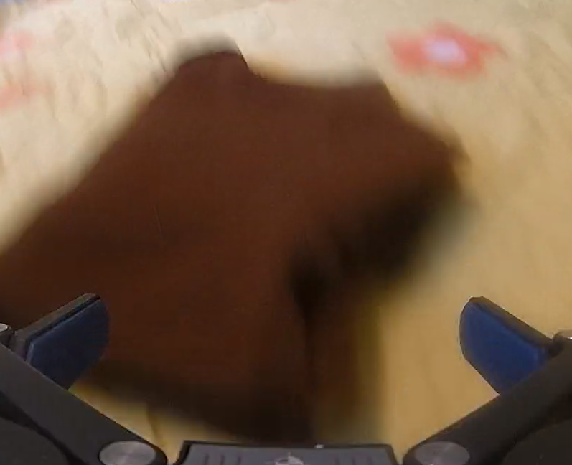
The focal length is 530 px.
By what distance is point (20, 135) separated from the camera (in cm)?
41.5

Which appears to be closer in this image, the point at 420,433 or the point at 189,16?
the point at 420,433

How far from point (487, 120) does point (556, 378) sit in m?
0.28

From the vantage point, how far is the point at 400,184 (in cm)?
24.6

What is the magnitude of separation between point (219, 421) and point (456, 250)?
0.443ft

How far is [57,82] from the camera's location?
0.49 m

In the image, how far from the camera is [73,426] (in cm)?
6.6

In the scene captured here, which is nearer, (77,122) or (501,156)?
(501,156)

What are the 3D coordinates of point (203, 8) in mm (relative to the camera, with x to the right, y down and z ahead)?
(-98, -262, 586)

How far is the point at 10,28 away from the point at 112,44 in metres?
0.30

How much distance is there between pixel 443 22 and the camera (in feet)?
1.48

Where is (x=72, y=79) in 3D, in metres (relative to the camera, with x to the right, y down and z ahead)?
(-0.214, -0.149, 0.490)

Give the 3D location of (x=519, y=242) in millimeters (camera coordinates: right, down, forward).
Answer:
(112, 6, 241)

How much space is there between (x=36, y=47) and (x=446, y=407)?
0.63 meters

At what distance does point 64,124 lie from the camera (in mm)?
416

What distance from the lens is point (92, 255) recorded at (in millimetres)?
240

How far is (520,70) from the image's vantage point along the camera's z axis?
0.36 meters

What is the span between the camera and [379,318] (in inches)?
8.84

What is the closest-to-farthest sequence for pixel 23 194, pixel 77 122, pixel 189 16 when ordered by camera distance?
pixel 23 194 < pixel 77 122 < pixel 189 16

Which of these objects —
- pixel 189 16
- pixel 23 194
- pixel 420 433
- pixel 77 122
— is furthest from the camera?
pixel 189 16

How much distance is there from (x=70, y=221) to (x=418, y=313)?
0.17 m

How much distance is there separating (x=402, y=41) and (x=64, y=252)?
32.9cm

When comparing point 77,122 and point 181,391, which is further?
point 77,122
